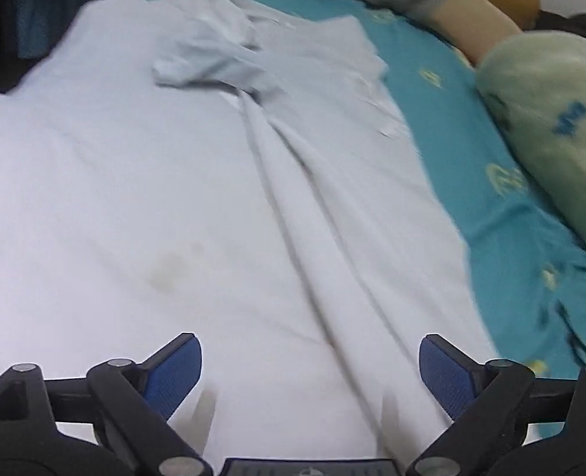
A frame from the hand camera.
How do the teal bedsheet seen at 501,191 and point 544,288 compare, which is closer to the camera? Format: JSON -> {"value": "point 544,288"}
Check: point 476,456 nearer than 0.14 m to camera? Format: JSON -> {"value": true}
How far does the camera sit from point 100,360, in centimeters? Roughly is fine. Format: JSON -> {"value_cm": 21}
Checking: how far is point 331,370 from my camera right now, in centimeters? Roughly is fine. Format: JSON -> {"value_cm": 23}
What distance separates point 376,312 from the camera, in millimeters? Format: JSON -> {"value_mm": 255}
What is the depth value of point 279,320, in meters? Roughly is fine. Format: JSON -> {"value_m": 0.25}
